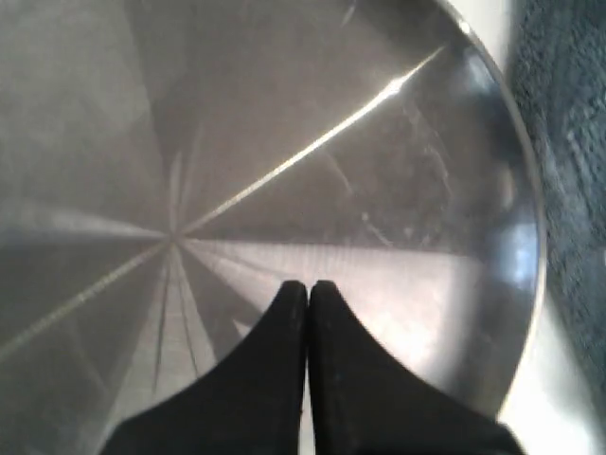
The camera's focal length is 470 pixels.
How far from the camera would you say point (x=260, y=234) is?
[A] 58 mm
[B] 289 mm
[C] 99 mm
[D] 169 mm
[D]
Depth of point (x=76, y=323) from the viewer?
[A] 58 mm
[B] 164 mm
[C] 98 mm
[B]
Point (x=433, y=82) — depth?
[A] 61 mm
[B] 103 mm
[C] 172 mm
[C]
